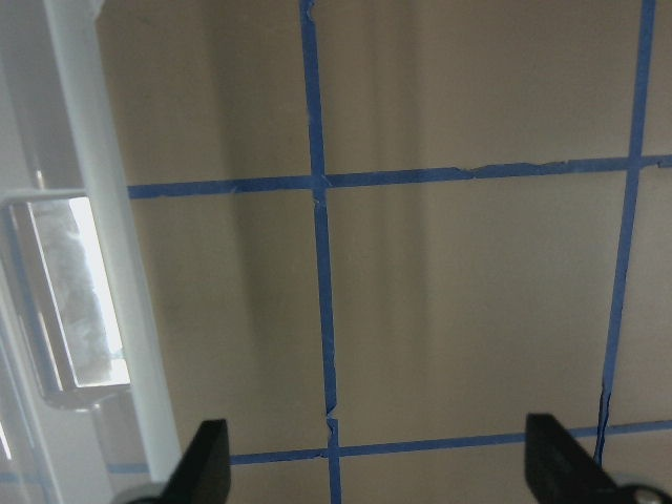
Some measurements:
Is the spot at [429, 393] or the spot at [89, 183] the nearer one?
The nearer one is the spot at [89, 183].
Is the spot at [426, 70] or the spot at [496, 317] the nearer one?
The nearer one is the spot at [426, 70].
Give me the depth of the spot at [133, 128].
I'd estimate 342 millimetres.
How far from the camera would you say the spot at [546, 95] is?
351 millimetres or so.
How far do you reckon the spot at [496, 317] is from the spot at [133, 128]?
Somewhere around 312 millimetres.
